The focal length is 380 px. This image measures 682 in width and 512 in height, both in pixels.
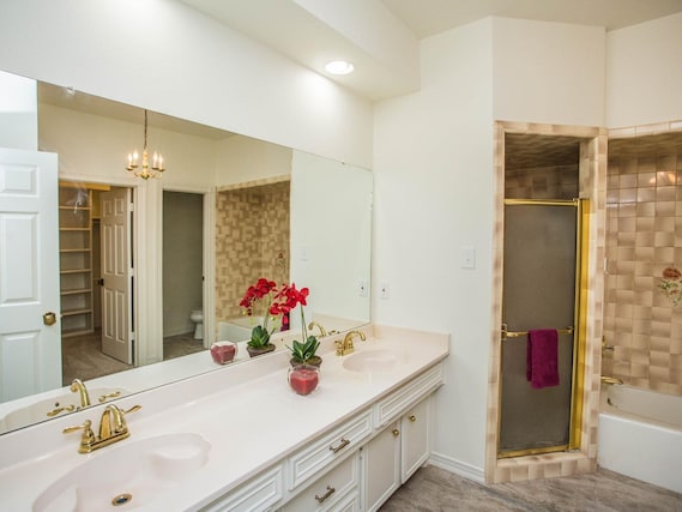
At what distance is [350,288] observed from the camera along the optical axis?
8.42 ft

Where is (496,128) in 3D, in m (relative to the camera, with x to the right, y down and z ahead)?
(0.87, -0.71, 2.15)

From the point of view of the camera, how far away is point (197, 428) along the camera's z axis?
129cm

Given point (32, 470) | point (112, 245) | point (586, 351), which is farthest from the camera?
point (586, 351)

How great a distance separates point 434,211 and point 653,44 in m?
1.50

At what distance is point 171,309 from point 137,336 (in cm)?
18

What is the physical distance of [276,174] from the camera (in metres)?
1.96

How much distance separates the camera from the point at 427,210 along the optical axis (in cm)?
240

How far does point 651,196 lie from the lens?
2.81m

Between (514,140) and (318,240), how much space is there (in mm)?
1366

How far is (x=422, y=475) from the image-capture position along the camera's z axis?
2.28 metres

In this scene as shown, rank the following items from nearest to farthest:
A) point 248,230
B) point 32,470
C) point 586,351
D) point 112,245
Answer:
1. point 32,470
2. point 112,245
3. point 248,230
4. point 586,351

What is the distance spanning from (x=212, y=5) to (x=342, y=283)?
5.37ft

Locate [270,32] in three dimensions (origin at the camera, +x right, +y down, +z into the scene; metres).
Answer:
(-0.33, -1.02, 1.74)

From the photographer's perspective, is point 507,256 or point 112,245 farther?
point 507,256

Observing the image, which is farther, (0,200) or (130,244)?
(130,244)

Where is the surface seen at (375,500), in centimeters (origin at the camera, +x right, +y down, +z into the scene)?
(17, 117, 182)

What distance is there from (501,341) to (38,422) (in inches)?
86.5

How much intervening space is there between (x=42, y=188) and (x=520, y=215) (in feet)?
7.51

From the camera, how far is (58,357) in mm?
1202

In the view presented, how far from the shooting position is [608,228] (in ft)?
9.79

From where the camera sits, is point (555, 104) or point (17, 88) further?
point (555, 104)

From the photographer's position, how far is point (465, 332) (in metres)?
2.28
